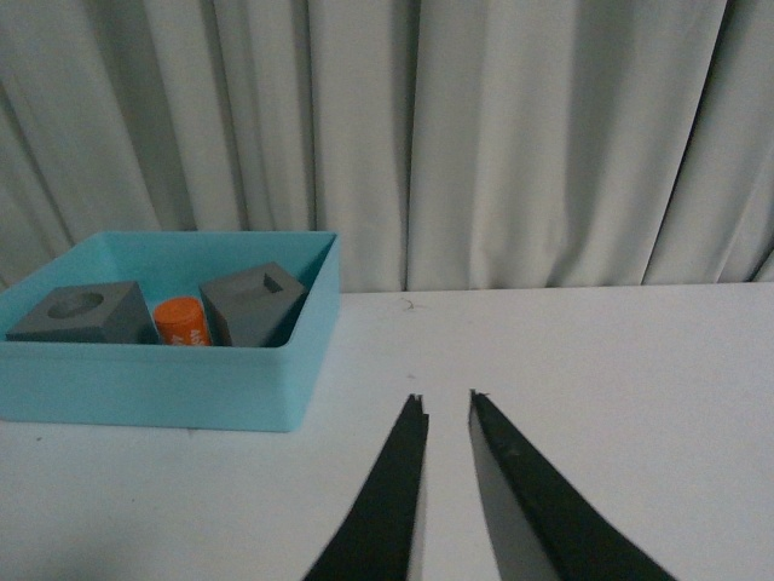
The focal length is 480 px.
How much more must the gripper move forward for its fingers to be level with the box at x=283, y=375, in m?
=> 0.23 metres
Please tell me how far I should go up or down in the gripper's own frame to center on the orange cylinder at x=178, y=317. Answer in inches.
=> down 7 inches
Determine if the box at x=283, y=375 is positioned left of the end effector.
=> yes
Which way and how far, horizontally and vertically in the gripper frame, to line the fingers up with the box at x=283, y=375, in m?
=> left 0.09 metres, down 0.18 metres
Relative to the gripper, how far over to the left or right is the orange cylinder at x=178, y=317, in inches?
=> left 8 inches
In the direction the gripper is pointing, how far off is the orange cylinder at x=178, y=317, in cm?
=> 31 centimetres
